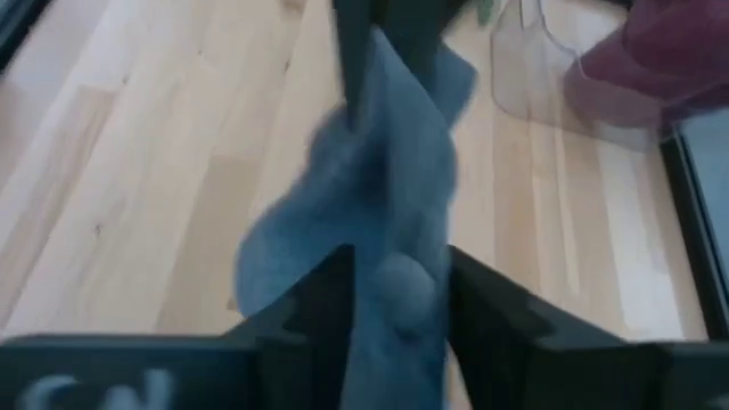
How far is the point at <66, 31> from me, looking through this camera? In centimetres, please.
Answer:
I'd estimate 35.6 cm.
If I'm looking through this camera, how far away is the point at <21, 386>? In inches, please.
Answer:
Maybe 1.4 in.
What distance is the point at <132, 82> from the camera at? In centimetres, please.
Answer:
It's 34.9 cm away.
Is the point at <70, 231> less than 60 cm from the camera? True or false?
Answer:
True
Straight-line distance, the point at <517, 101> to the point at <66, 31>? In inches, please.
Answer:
I'd say 18.9 in.
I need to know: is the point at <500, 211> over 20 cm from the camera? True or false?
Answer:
True
